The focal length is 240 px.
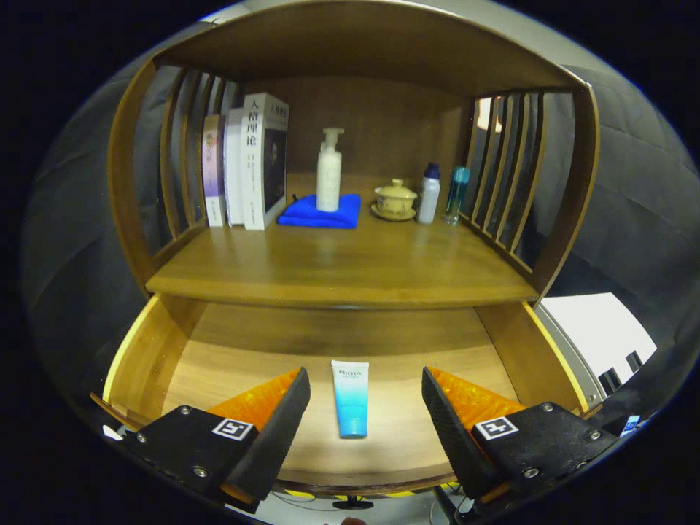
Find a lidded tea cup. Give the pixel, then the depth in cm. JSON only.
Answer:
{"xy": [394, 199], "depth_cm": 41.8}

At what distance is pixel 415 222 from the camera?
46.3 centimetres

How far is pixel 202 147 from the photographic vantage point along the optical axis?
0.299 meters

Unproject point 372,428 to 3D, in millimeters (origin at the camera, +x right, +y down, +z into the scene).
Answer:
(23, 215, 207)

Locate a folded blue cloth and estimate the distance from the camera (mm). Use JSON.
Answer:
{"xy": [318, 217], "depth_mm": 404}

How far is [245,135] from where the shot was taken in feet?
0.941

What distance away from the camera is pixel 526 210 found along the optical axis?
29.2 centimetres

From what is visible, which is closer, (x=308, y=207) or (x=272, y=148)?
(x=272, y=148)

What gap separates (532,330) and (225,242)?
0.468 m

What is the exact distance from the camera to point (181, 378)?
231 mm

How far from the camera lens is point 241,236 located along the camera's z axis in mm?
358

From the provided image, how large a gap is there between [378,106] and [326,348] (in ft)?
1.766

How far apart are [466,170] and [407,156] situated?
141 millimetres

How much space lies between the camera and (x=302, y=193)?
51.9 centimetres

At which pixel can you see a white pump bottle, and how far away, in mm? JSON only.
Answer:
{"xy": [329, 171], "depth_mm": 399}

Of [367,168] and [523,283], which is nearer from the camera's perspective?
[523,283]

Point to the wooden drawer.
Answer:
(146, 357)

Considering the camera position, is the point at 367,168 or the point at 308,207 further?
the point at 367,168

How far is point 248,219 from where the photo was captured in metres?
0.371

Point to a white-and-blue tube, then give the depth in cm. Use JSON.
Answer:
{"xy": [351, 397], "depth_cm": 22.7}

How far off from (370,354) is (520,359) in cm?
21.6

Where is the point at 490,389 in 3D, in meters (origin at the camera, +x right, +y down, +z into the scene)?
(0.188, 0.197, 0.238)
